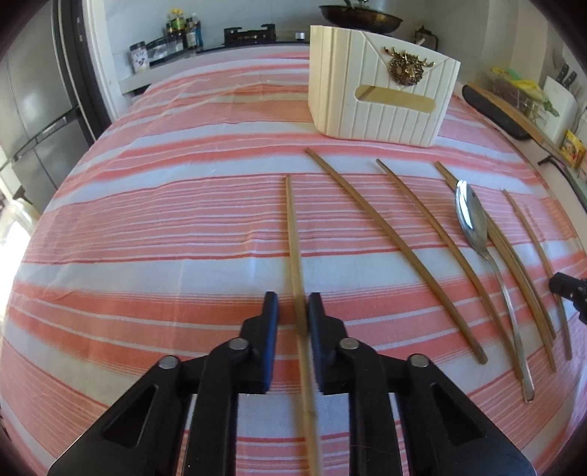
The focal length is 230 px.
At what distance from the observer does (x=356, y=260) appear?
14.2 cm

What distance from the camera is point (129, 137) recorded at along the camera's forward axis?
25.9 cm

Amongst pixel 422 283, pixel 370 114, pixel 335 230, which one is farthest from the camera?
pixel 370 114

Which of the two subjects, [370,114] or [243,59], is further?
[243,59]

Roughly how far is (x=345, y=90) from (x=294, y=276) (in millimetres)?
181

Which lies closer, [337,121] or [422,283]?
[422,283]

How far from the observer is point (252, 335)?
0.086m

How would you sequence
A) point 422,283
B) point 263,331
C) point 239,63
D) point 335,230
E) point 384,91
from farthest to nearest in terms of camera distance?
point 239,63, point 384,91, point 335,230, point 422,283, point 263,331

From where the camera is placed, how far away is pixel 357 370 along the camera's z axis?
0.208 ft

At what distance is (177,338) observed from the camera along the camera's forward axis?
0.359 feet

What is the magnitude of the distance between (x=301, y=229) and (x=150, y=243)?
0.112 m

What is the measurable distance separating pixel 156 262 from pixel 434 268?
19.3 cm

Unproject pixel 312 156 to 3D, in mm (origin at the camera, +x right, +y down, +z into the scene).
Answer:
(18, -77, 206)

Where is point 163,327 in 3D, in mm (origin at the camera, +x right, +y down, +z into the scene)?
(-77, 53, 112)

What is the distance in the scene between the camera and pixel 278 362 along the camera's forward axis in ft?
0.347

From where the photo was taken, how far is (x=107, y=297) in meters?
0.120

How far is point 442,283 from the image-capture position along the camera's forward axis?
0.131 meters

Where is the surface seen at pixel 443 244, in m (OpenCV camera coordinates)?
(0.115, 0.004, 0.149)

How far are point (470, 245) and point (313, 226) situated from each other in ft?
0.445

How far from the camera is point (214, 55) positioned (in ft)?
1.466

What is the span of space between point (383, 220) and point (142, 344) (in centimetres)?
18.1

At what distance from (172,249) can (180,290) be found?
0.109 ft

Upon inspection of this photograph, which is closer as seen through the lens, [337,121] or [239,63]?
[337,121]
